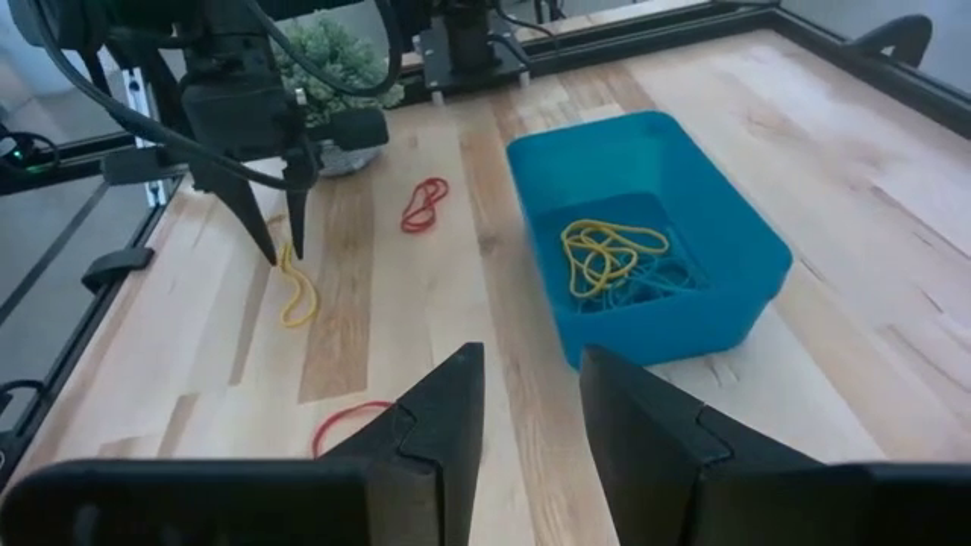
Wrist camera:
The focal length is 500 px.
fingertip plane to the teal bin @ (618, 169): 30.7 centimetres
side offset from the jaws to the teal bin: right 9.3 centimetres
